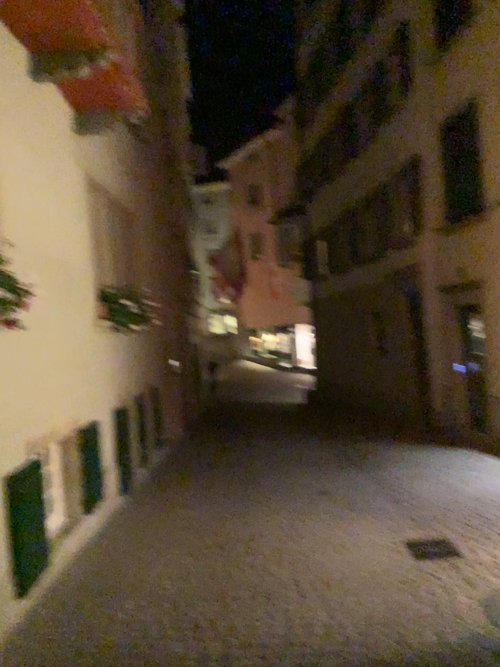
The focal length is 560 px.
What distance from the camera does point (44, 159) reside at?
4352mm

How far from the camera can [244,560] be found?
4.71 meters

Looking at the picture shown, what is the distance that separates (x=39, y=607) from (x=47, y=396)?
4.90ft

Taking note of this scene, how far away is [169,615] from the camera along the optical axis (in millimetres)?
3729

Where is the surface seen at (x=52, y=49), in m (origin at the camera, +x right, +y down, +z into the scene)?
(-1.50, -2.11, 4.26)

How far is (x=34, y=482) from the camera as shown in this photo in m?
3.74

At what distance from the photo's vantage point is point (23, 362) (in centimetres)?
381

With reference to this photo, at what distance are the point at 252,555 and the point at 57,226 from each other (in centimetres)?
322

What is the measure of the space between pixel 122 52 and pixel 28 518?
11.8 feet

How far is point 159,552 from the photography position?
5.00 meters

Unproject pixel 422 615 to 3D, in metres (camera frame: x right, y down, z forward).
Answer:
(1.11, 1.86, 3.59)

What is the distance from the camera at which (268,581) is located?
4.24 m

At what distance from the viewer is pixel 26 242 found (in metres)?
3.99

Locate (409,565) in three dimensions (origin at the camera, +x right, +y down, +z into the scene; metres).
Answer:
(1.28, 1.91, 4.44)

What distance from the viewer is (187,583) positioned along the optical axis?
14.0 ft
